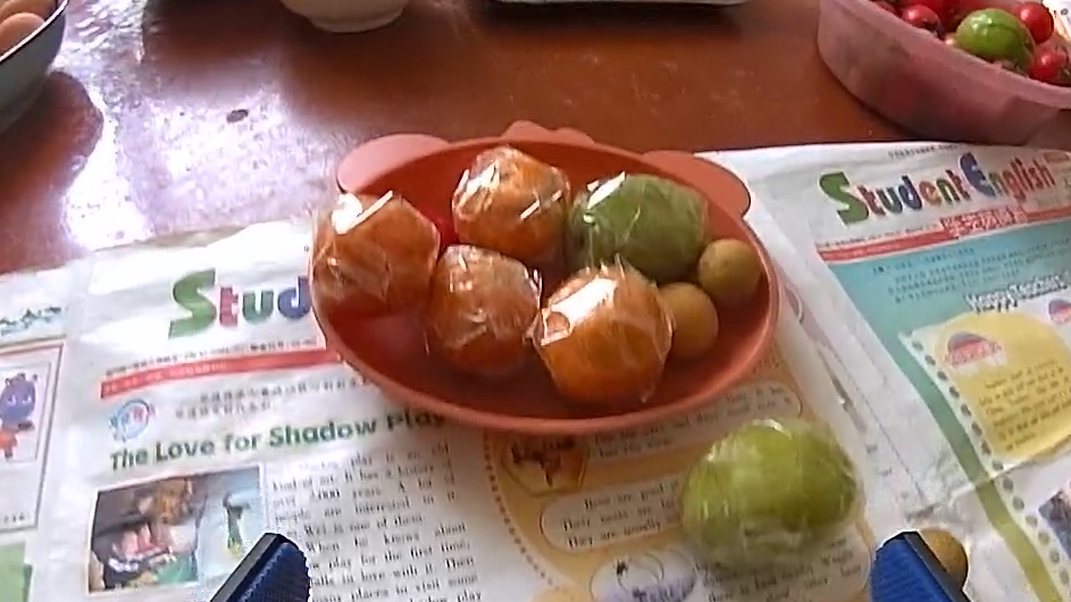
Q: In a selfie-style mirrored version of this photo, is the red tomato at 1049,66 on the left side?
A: yes
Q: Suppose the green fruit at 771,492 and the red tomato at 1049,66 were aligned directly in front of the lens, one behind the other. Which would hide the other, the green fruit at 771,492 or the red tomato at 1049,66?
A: the green fruit
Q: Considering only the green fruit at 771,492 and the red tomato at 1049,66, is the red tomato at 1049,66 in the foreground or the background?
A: the background
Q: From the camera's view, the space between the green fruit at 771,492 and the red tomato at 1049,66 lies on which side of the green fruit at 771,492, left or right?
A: right
